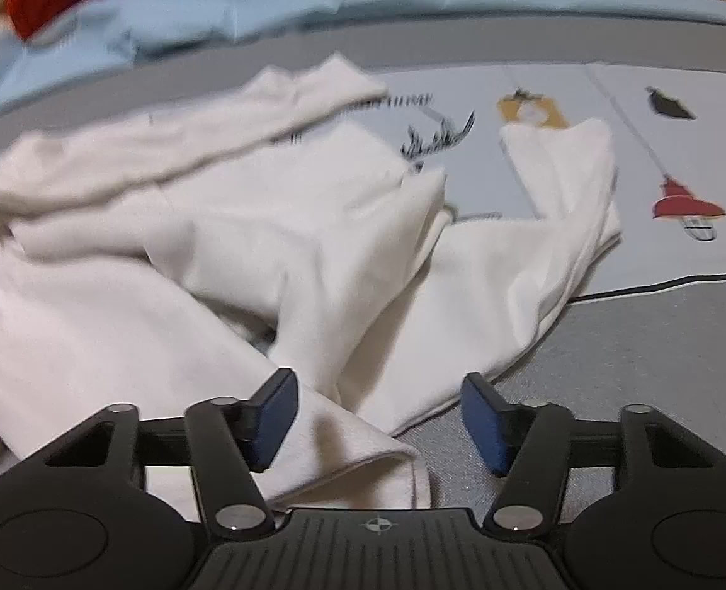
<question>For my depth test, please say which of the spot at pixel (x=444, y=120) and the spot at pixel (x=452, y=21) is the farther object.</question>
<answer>The spot at pixel (x=452, y=21).</answer>
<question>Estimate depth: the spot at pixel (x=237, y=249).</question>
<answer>0.237 m.</answer>
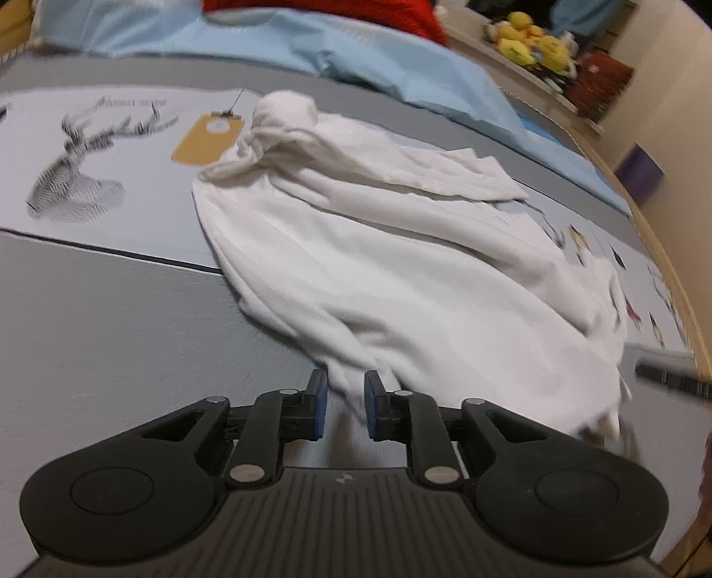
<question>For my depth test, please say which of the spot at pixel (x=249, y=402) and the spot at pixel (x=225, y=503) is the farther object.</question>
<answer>The spot at pixel (x=249, y=402).</answer>
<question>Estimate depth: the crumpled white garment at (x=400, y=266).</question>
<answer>0.297 m.</answer>
